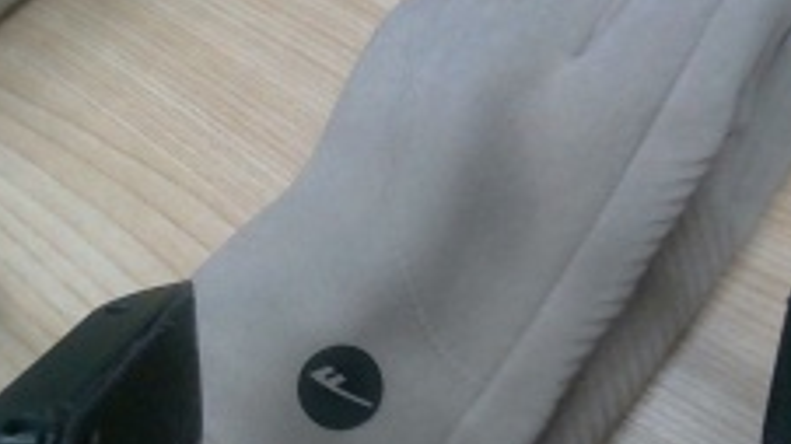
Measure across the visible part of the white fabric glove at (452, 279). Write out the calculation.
True span ≈ 8.0 cm
Edges: (305, 171), (626, 408)
Apparent span = √((626 - 305)² + (408 - 171)²) = 399 px
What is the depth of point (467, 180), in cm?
13.9
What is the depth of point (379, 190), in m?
0.143
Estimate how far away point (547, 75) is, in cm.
14.5
